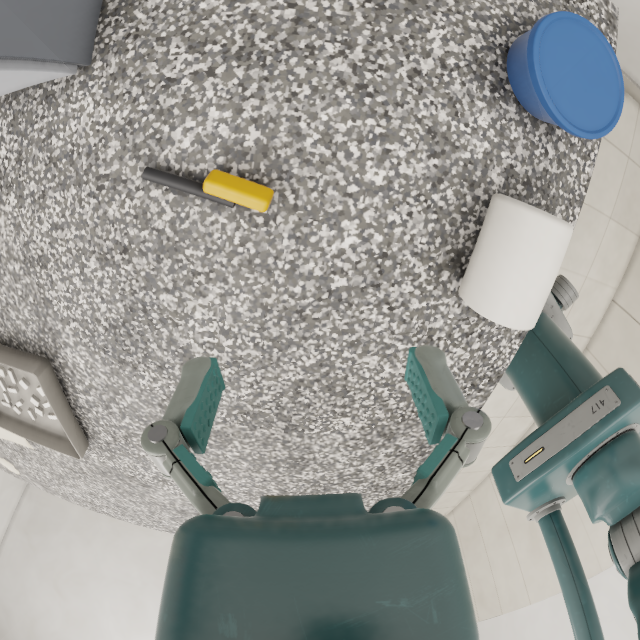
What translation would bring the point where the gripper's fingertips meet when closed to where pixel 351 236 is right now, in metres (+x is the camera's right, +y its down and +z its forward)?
(0.030, -0.089, 0.150)

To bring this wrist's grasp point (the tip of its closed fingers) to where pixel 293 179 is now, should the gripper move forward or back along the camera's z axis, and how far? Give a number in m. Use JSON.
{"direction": "forward", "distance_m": 0.123}

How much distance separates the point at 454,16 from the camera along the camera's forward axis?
0.525 feet

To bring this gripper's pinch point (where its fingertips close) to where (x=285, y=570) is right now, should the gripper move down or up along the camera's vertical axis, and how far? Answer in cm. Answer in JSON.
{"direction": "down", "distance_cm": 2.5}

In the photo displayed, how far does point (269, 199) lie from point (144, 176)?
0.11 meters

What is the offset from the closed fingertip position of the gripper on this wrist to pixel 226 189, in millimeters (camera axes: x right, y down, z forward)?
(-68, -116, 104)

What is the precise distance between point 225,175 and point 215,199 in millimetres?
22

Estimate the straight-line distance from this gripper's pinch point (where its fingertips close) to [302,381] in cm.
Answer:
24.7

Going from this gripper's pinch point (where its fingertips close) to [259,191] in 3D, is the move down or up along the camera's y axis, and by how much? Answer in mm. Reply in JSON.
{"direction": "up", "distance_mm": 116}

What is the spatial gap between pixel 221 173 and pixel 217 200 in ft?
0.07

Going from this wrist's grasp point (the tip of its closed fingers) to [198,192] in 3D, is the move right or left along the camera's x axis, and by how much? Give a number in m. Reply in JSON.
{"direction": "left", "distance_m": 0.095}

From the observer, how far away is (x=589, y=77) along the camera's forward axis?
134 millimetres

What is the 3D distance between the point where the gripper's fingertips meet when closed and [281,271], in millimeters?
181

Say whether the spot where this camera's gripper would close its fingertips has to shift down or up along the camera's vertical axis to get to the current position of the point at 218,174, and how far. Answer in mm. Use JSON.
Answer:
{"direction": "up", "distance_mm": 130}

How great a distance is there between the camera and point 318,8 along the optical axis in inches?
6.40

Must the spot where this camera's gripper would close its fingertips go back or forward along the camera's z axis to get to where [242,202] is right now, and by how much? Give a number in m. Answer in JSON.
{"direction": "forward", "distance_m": 0.112}

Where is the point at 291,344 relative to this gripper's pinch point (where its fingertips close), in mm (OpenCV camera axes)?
(-27, 8, 212)

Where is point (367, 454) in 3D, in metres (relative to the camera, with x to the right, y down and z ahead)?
(0.070, 0.199, 0.446)

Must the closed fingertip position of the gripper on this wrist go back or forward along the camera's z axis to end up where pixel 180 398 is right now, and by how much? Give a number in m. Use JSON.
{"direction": "back", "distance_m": 0.023}

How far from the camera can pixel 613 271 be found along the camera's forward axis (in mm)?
1081
